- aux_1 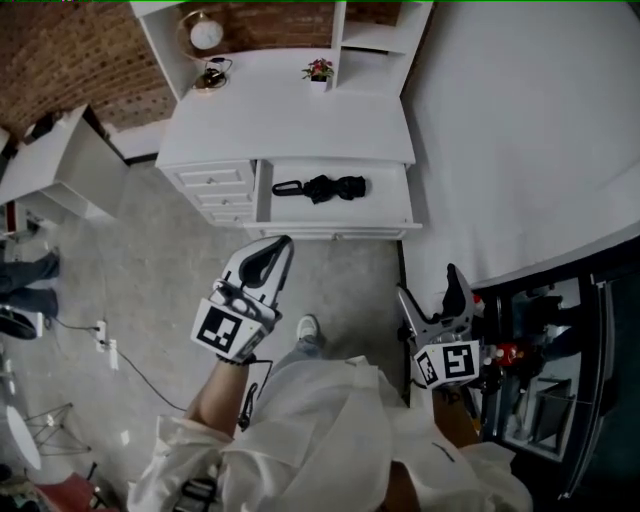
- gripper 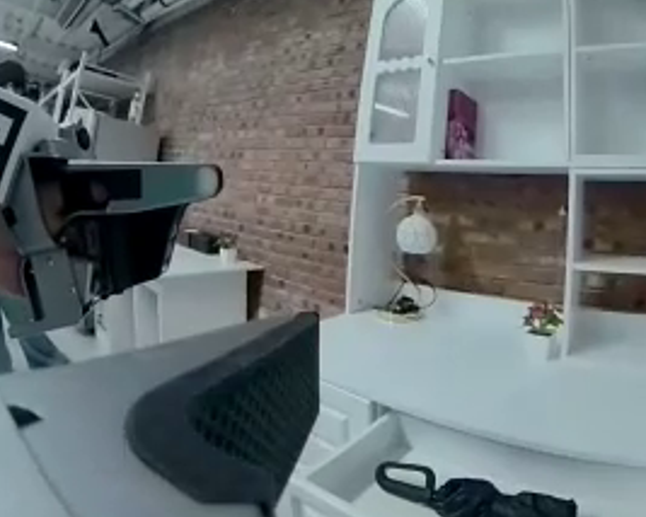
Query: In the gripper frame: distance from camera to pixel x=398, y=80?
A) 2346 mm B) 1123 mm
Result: B)
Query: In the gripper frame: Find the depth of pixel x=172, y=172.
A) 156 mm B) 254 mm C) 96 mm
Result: B)
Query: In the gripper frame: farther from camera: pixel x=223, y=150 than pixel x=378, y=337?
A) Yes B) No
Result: A)
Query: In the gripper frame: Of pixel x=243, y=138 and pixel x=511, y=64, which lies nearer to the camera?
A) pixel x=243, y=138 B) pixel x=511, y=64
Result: B)
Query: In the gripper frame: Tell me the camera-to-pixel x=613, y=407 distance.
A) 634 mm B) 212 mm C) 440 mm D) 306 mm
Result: A)
